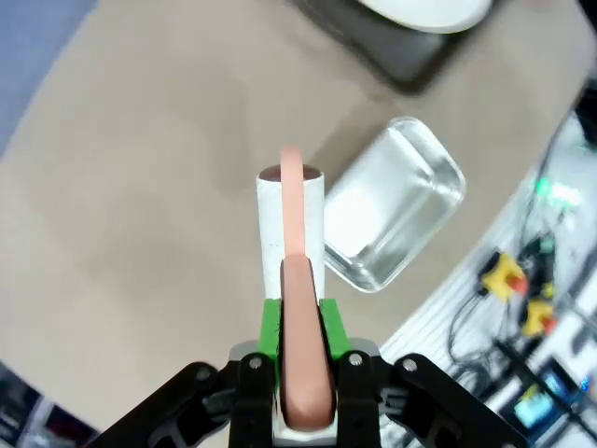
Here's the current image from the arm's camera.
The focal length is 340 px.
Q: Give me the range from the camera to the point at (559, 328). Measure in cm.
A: 74.0
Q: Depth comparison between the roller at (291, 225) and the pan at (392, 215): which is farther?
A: pan
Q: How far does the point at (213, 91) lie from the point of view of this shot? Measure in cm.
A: 34.7
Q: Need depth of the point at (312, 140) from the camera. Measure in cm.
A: 38.2
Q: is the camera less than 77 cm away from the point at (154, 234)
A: Yep
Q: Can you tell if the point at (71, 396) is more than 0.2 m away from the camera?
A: Yep
